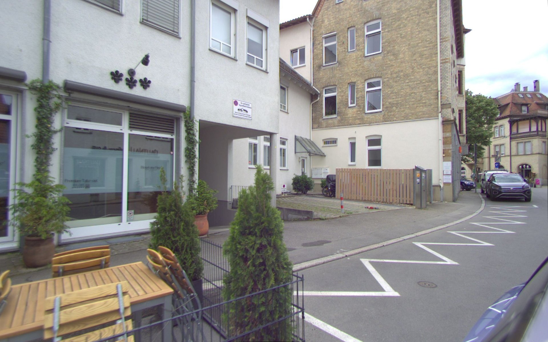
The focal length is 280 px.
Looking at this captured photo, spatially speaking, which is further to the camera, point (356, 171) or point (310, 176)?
point (310, 176)

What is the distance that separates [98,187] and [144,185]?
3.33 feet

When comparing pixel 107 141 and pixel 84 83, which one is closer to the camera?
pixel 84 83

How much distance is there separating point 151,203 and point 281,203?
17.8ft

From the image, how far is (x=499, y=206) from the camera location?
42.6ft

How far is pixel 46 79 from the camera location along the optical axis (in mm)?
5145

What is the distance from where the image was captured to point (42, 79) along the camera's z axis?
5.15m

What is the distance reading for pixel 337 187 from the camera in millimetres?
14451

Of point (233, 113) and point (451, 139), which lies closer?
point (233, 113)

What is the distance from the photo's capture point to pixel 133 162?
6564 millimetres

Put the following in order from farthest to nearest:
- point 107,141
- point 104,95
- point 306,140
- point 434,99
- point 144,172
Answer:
point 306,140, point 434,99, point 107,141, point 144,172, point 104,95

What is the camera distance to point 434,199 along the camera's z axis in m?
14.8

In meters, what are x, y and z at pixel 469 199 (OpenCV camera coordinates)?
(10.94, 1.71, 15.58)

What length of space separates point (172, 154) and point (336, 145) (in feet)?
41.8

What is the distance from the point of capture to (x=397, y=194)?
42.1 feet

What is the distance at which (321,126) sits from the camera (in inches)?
738

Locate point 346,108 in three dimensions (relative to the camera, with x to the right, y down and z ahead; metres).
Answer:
(4.79, -3.57, 17.82)

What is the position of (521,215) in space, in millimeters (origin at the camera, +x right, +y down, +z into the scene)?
(8825, 1630, 9968)

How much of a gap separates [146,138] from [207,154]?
5.22 m

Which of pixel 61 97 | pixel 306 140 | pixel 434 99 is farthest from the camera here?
pixel 306 140

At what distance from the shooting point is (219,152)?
1184 cm

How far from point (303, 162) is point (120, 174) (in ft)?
45.6

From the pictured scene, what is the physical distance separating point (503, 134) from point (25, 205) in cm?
6292
